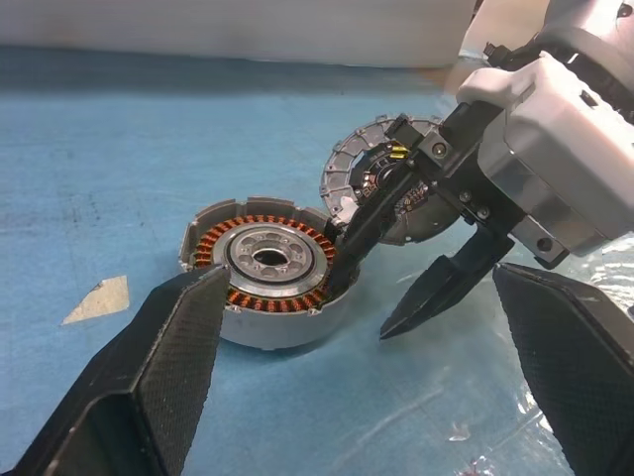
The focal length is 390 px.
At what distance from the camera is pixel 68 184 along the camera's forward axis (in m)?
0.282

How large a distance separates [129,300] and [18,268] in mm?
67

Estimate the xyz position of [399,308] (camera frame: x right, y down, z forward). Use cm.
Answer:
(4.2, 3.6, 20.3)

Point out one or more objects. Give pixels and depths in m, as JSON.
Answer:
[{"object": "motor housing", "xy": [268, 262], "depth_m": 0.213}, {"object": "lid", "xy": [347, 169], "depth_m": 0.223}, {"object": "small white scrap", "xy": [95, 298], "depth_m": 0.208}]

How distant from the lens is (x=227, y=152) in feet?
1.201

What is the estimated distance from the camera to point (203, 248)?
0.675ft

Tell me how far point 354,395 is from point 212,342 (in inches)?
4.68

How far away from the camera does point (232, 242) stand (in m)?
0.209

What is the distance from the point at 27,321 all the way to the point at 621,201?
245mm

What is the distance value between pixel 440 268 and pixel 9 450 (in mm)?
192

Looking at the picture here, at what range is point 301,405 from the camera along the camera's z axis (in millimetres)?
180

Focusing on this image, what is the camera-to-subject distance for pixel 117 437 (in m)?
0.058

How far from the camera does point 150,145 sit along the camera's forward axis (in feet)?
1.143

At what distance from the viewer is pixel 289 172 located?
1.173ft

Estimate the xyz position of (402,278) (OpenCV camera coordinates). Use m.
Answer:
(0.057, 0.026, 0.263)

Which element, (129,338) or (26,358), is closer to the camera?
(129,338)

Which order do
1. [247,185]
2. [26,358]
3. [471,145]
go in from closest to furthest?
[471,145], [26,358], [247,185]
